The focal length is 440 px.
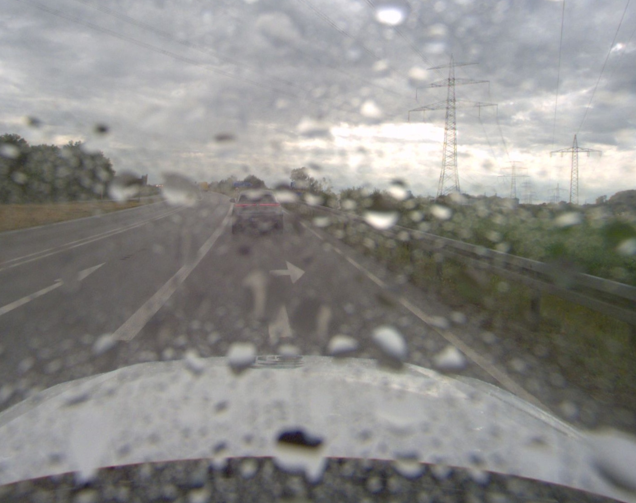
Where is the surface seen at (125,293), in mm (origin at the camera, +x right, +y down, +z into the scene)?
(-2854, 612, 6312)

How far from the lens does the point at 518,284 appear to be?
581 cm

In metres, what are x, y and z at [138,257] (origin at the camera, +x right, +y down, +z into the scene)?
(-4.19, 0.15, 9.84)

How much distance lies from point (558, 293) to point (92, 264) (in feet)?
26.4

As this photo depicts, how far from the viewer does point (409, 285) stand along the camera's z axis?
712cm

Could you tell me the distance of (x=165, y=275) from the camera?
7.71 metres

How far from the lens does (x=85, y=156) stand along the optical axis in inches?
2807

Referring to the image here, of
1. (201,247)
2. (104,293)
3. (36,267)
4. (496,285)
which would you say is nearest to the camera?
(104,293)

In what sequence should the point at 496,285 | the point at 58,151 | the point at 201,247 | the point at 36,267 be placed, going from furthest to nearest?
the point at 58,151 > the point at 201,247 > the point at 36,267 > the point at 496,285

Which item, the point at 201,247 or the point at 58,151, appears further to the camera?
the point at 58,151

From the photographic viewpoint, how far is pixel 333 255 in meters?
10.3

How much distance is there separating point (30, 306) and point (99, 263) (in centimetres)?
343

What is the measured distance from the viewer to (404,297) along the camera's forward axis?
253 inches

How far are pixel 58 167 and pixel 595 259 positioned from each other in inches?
2828

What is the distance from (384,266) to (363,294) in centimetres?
246

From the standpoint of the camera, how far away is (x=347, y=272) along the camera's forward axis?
821 centimetres

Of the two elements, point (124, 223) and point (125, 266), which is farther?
point (124, 223)

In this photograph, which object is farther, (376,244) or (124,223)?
(124,223)

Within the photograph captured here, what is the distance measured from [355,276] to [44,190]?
70.8 m

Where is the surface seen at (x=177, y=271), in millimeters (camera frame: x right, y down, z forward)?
(-2707, 369, 8257)

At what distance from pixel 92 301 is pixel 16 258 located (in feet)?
17.3

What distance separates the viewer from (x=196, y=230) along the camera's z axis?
53.3 ft

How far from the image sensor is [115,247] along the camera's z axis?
37.8ft
